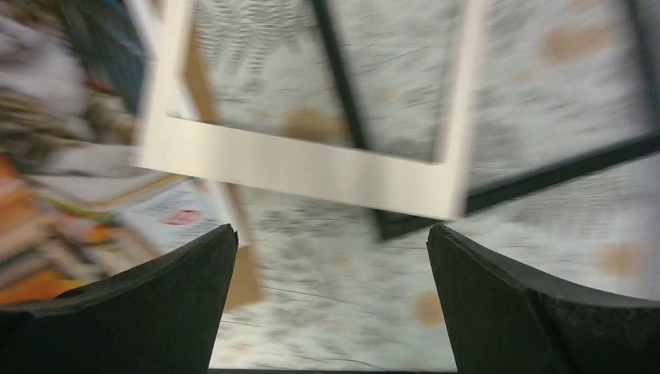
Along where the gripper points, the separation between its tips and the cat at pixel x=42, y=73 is 189 mm.
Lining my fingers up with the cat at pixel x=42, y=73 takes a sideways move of 259 mm left.
